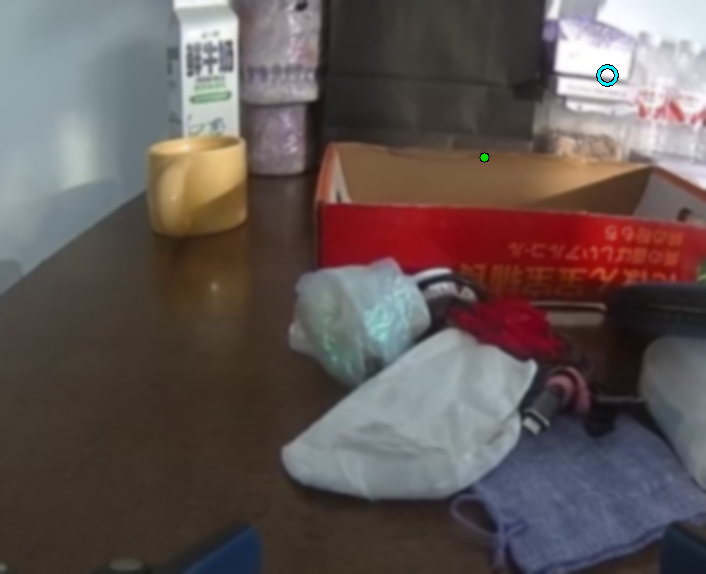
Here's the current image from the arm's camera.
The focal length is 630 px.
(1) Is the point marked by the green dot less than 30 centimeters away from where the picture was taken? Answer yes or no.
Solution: No.
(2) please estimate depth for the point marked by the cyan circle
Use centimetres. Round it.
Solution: Somewhere near 68 centimeters.
